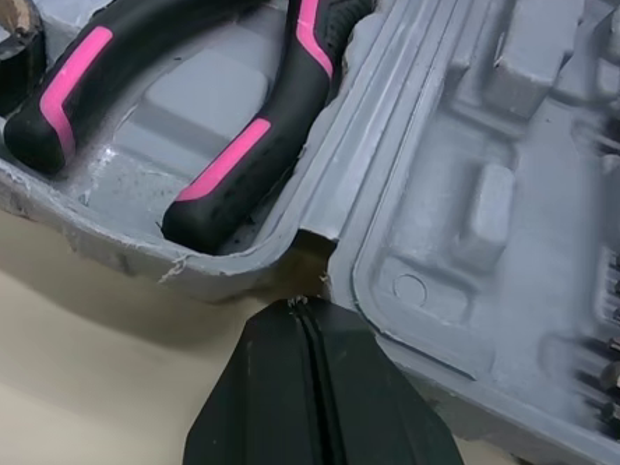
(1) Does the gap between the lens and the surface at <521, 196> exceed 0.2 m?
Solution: no
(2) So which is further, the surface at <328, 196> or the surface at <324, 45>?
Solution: the surface at <324, 45>
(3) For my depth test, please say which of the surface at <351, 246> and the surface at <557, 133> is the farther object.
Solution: the surface at <557, 133>
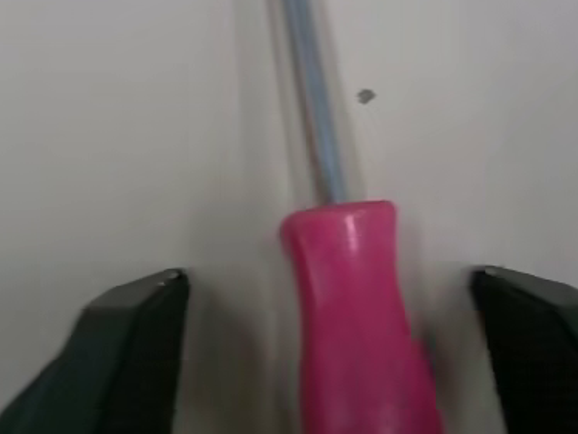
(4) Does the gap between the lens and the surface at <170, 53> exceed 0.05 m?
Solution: yes
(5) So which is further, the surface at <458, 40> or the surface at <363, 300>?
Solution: the surface at <458, 40>
